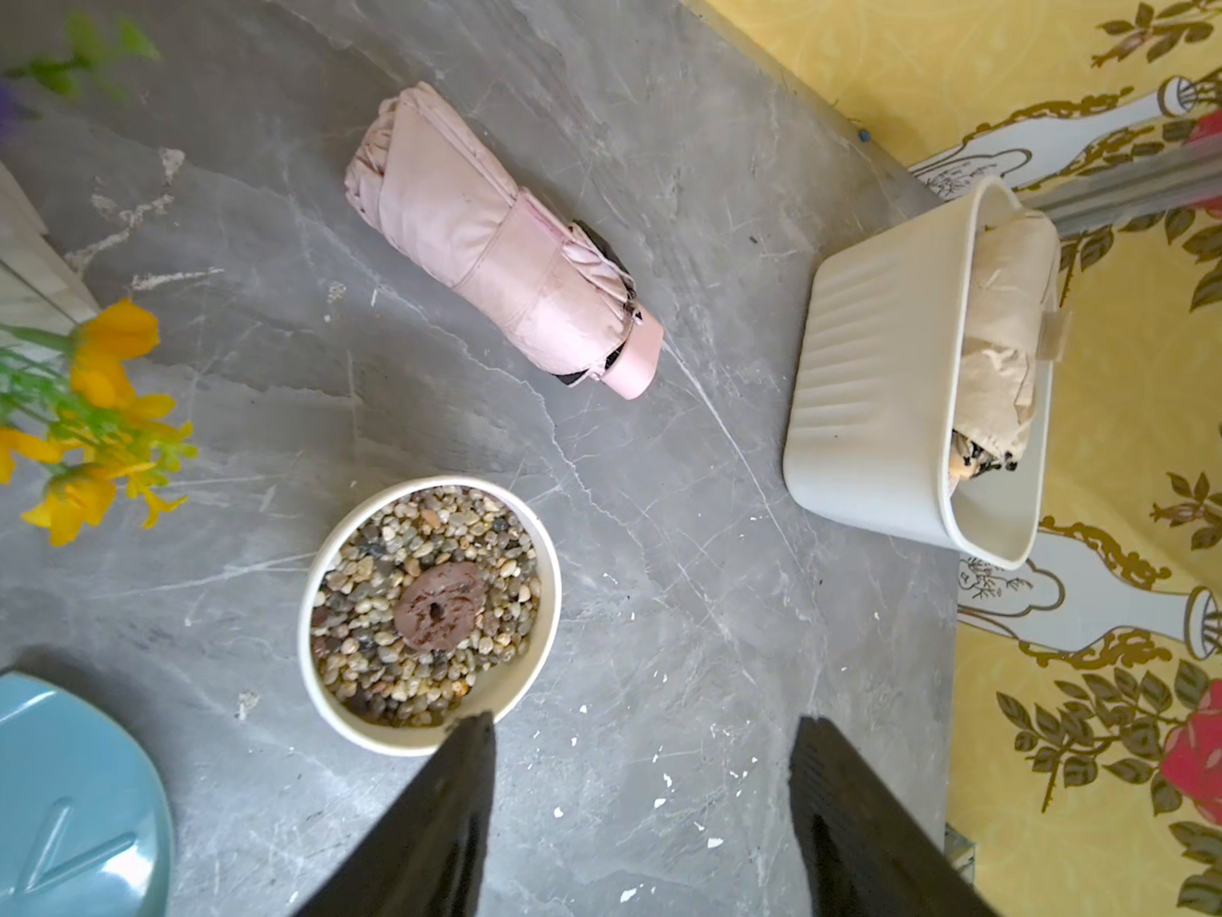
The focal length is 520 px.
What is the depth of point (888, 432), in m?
0.348
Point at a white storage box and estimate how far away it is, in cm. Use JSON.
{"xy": [884, 328], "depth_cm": 37.3}
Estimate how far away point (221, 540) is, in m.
0.218
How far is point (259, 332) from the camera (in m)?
0.225
